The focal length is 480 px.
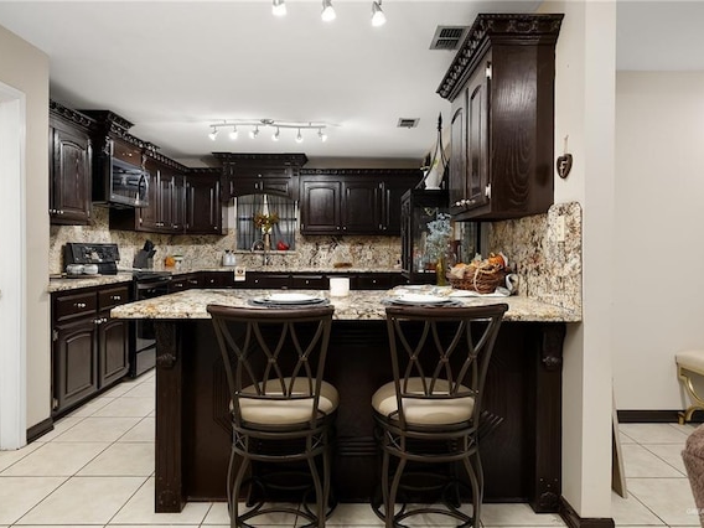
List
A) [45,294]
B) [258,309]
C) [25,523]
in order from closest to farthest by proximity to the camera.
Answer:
[258,309]
[25,523]
[45,294]

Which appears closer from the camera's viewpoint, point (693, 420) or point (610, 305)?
point (610, 305)

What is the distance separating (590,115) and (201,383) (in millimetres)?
2106

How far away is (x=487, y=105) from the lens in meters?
2.38

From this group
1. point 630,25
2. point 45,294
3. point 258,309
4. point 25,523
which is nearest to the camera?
point 258,309

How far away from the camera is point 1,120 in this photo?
2.93 m

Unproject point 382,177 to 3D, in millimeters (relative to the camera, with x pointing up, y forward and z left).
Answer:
(1174, 6525, -415)

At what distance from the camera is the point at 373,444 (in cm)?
230

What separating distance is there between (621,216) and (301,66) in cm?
252

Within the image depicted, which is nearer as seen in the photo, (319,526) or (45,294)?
(319,526)

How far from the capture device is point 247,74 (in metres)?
3.62

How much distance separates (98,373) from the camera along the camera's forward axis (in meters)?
4.03

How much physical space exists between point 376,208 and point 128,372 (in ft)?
11.8

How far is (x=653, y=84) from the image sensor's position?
3.32 metres

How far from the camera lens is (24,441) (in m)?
3.01

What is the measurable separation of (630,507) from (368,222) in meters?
4.78

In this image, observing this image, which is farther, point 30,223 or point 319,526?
point 30,223

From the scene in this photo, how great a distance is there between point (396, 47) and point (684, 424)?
3.28 m

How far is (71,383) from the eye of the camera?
142 inches

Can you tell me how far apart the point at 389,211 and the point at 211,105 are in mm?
2899

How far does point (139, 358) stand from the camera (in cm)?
477

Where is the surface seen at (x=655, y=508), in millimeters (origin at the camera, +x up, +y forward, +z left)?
(-1149, 2222, -1422)

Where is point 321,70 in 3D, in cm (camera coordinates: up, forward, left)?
(142, 352, 22)
